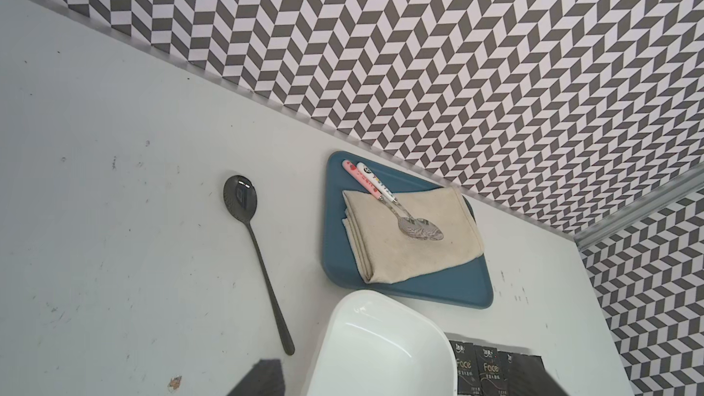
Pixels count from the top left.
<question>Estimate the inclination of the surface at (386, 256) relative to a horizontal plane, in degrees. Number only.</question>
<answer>4</answer>
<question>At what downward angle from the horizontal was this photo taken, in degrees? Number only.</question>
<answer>47</answer>
